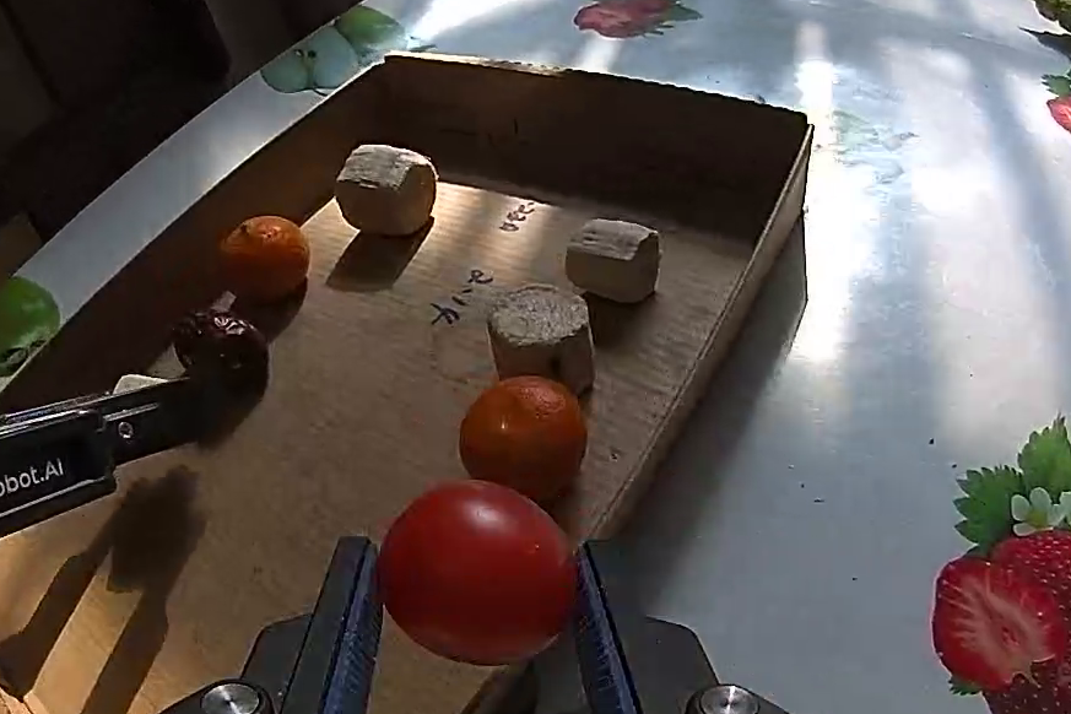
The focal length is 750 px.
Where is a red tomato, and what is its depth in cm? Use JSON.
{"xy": [476, 569], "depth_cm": 10.4}
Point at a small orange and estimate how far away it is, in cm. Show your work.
Pixel: (524, 437)
Edge pixels: (468, 411), (583, 455)
Span in pixels = √((583 − 468)² + (455 − 411)²) = 123 px
Real span ≈ 3.1 cm
Distance = focal length × real span / span in pixels = 750 × 3.1 / 123 = 18.9 cm
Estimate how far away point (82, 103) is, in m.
1.678
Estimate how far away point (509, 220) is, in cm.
28.1
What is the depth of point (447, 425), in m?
0.224
